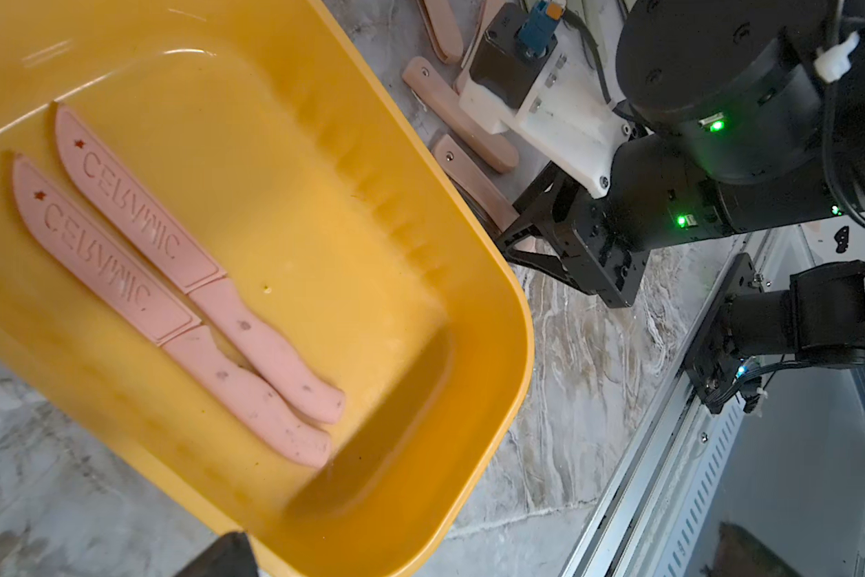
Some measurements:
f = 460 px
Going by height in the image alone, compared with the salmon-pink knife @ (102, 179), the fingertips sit lower.
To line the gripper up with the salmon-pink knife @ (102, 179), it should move 157 mm left and 39 mm up.
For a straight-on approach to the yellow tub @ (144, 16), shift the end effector 142 mm left and 96 mm up.
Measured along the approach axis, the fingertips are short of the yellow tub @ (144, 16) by 160 mm.
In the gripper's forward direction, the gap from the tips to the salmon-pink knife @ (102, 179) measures 128 mm.
